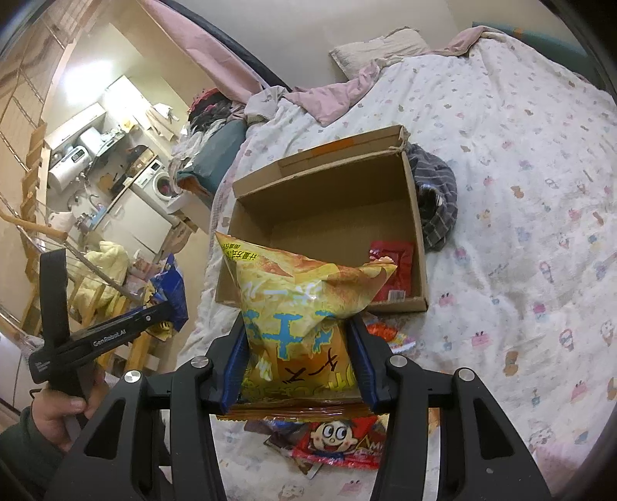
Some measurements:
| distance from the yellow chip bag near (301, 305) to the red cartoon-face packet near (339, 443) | 7.6in |
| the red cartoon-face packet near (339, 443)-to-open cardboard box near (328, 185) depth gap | 6.2in |
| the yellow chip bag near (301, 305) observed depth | 3.6in |
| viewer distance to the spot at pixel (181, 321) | 9.5in |
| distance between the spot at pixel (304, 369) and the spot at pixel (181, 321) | 8.2in |
